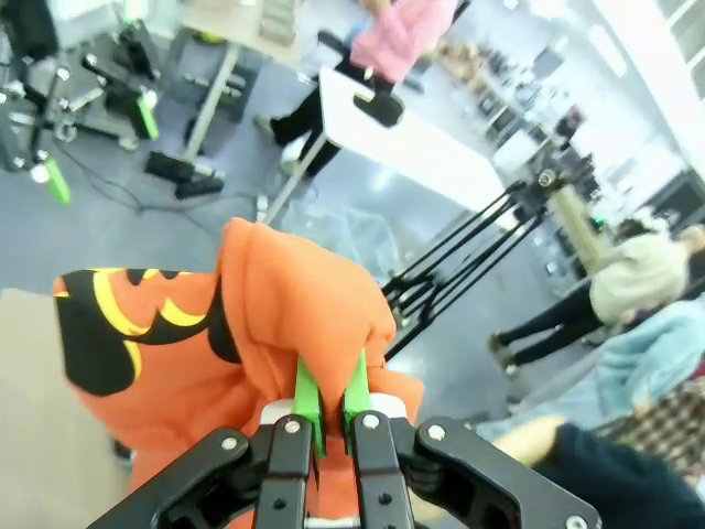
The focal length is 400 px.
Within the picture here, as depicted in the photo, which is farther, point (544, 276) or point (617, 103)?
point (617, 103)

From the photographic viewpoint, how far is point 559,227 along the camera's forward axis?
174.73 inches

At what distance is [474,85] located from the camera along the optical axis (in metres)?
6.173

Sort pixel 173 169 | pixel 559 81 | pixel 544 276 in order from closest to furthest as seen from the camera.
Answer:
pixel 173 169 → pixel 544 276 → pixel 559 81

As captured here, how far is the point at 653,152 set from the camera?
468.9cm

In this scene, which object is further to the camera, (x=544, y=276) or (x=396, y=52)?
(x=544, y=276)

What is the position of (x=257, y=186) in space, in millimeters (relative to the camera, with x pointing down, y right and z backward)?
(-539, -577, -2332)

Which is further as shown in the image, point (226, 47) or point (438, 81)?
point (438, 81)

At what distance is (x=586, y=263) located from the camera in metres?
3.656

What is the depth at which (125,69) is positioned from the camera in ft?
0.791

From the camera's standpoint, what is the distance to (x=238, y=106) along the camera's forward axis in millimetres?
2505

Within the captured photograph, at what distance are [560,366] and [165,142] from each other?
11.663 feet

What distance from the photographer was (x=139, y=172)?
186.7 cm

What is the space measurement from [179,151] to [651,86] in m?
6.080

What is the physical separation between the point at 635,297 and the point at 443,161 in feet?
4.720

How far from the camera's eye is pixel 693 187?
14.077 feet

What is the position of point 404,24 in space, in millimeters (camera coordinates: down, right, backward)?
(-1237, 255, -1693)

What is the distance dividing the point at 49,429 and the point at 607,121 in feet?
22.583

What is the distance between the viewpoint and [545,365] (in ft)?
10.194

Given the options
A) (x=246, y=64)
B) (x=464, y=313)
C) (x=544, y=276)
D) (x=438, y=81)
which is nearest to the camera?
(x=246, y=64)

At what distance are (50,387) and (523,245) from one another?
446.9 cm

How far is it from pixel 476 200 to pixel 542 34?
5380 mm

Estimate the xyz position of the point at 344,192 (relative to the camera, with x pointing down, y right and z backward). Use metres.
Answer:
(-0.599, -0.063, -2.820)
